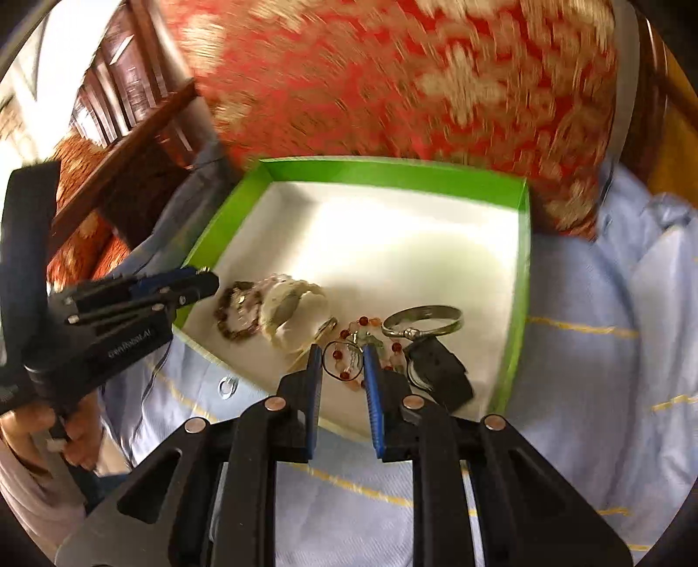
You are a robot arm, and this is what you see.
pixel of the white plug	not in the image
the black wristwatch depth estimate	12.6cm
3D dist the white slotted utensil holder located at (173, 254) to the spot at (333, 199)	not found
